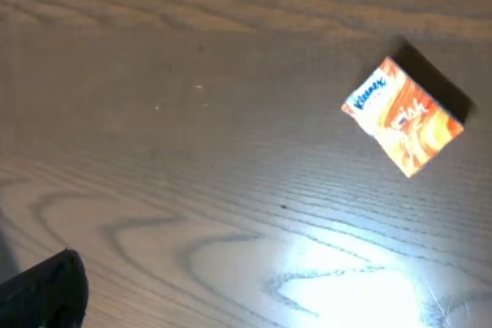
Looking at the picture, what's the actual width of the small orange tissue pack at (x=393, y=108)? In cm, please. Approximately 4.7 cm
